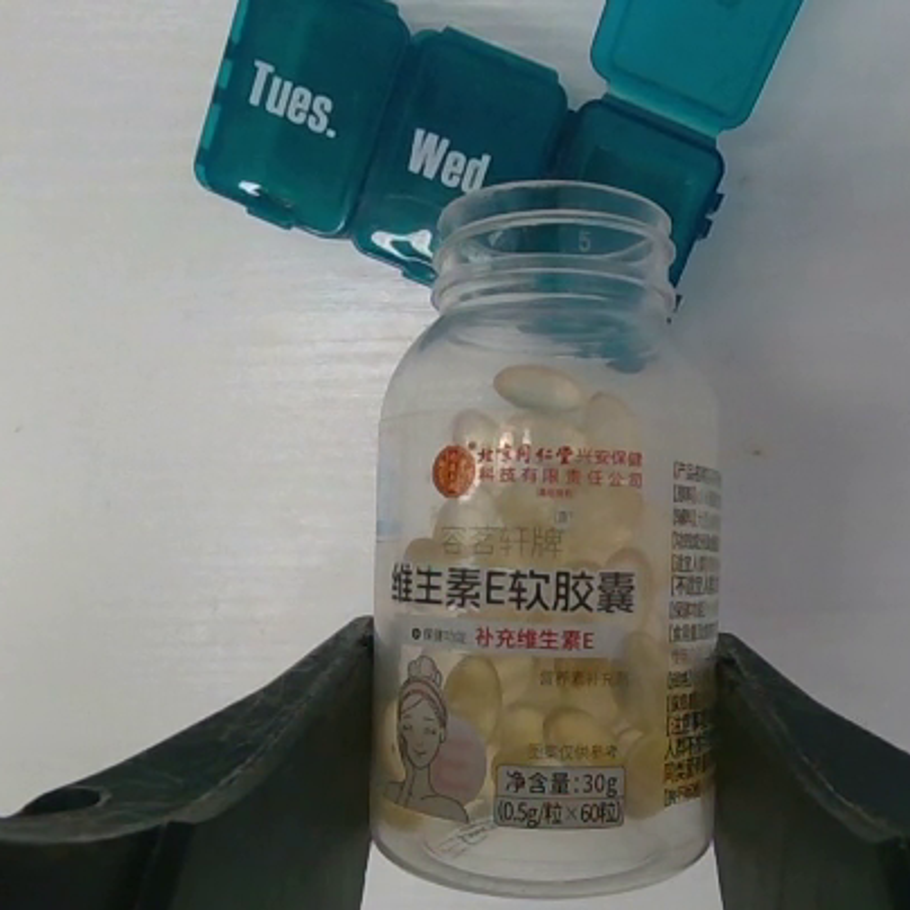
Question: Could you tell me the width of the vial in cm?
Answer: 4.7 cm

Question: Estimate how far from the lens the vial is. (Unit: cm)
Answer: 10.8 cm

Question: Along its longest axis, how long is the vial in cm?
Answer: 9.1 cm

